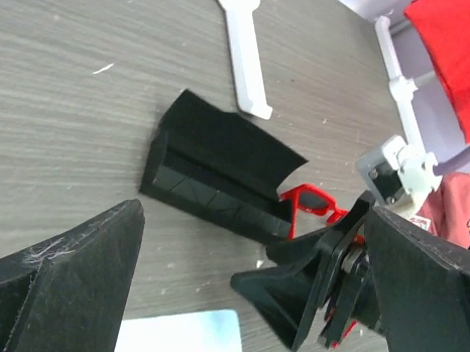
which direction does the sunglasses near (314, 202) have to move sideways to be centered in the pic?
left
Without moving the gripper, would the open black case near (217, 166) need to be moved left to get in line with it? Reply YES or NO.
NO
